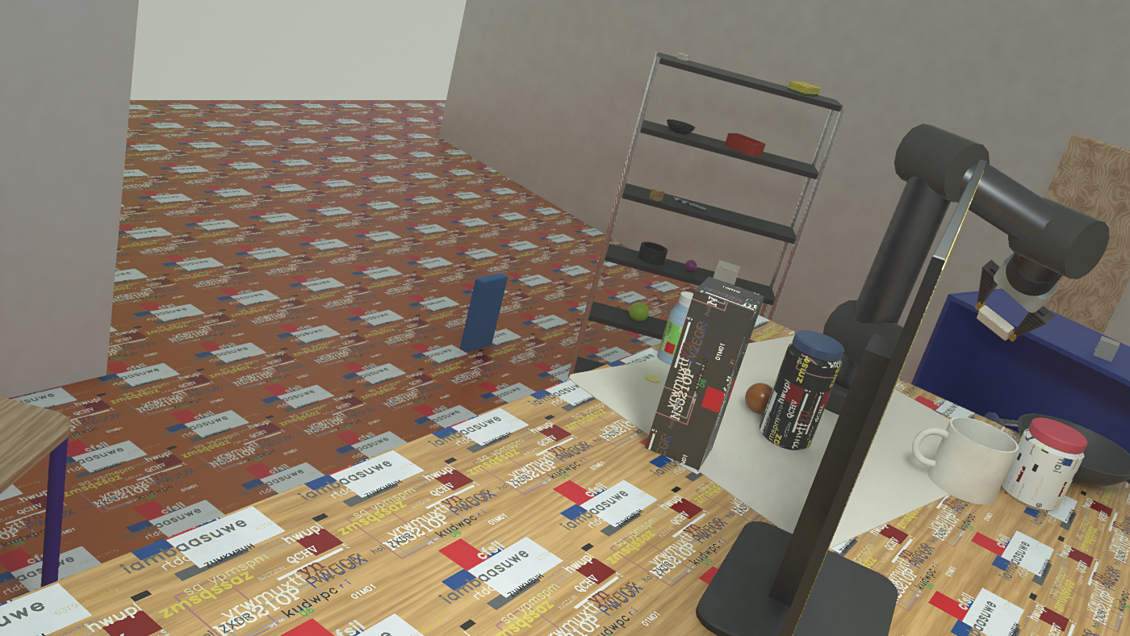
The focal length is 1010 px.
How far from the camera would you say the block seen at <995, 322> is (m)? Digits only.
1.60
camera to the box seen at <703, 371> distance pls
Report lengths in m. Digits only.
1.17
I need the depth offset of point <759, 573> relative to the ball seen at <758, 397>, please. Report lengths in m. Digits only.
-0.36
